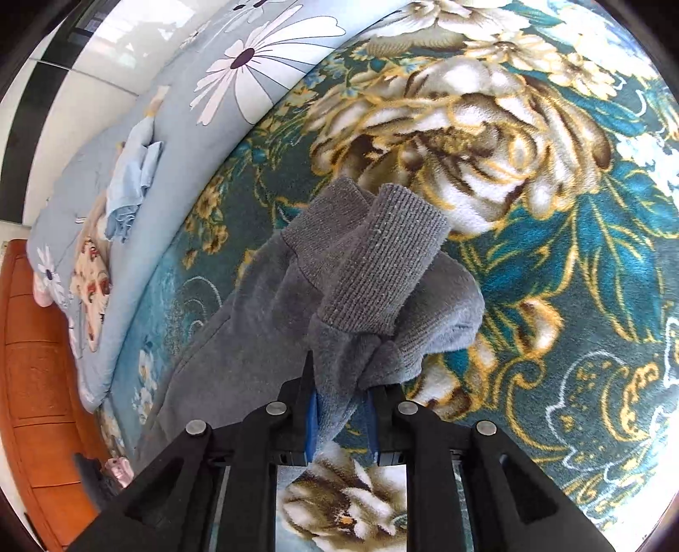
> How far back from the lens is point (547,342) in cm? Answer in JSON.
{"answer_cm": 10.9}
> Of point (246,169) and point (539,387), which lies nearer to the camera? Answer in JSON.
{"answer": "point (539,387)"}
> 23 cm: is point (402,329) farther than that from the camera? Answer in JSON.
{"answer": false}
> What depth would a depth sensor at the camera report for point (430,155) in cm? Answer in JSON.
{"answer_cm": 14.8}
> the depth at point (332,207) in cm? Answer in JSON.
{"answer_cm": 13.6}
> Point (439,314) — depth in cm? Answer in JSON.
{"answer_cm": 9.9}
